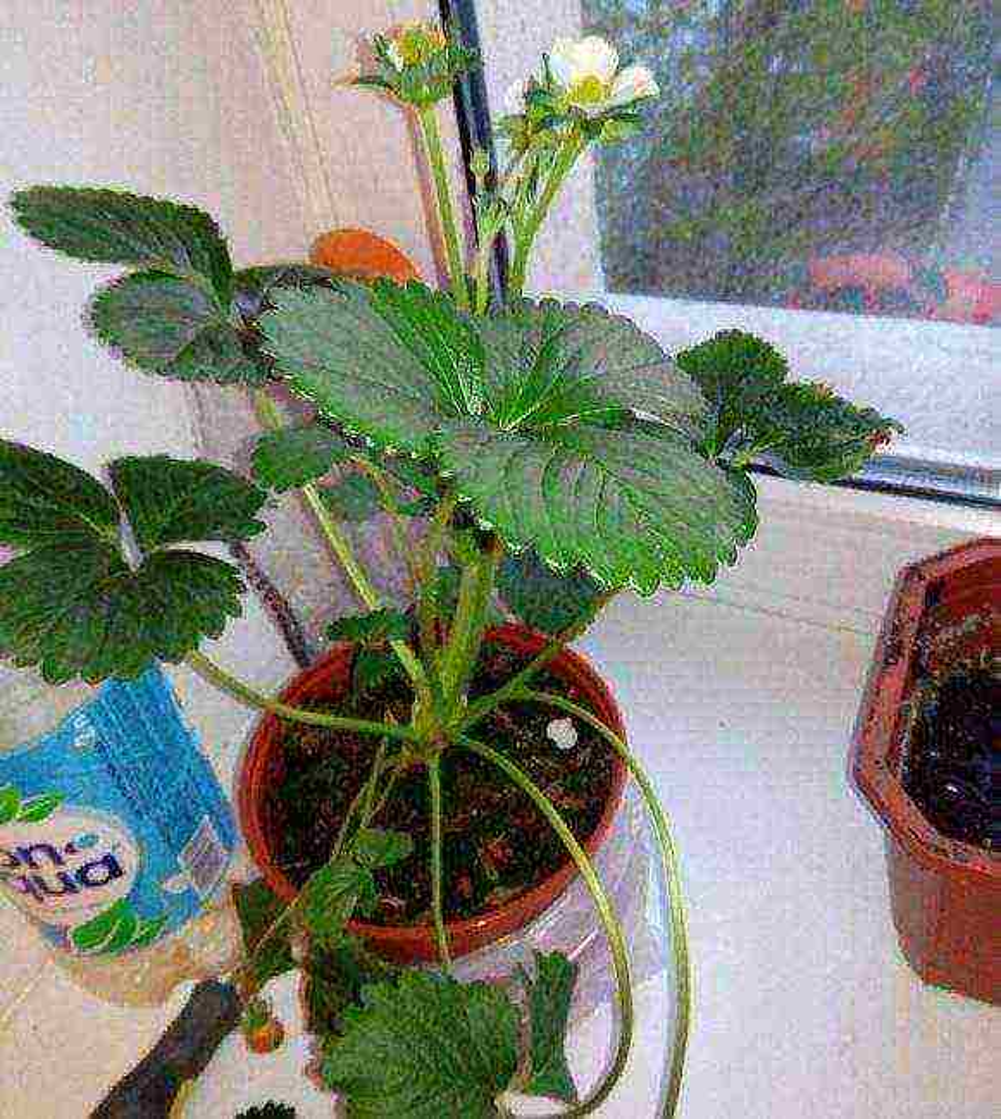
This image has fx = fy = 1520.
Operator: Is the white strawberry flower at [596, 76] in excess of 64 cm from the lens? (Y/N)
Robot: N
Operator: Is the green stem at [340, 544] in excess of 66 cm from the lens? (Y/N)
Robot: N
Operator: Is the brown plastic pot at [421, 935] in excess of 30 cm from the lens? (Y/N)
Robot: Y
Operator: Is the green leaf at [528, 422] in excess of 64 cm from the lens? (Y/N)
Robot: N
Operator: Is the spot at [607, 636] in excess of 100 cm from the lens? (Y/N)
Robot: N
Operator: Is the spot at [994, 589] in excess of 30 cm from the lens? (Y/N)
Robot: Y
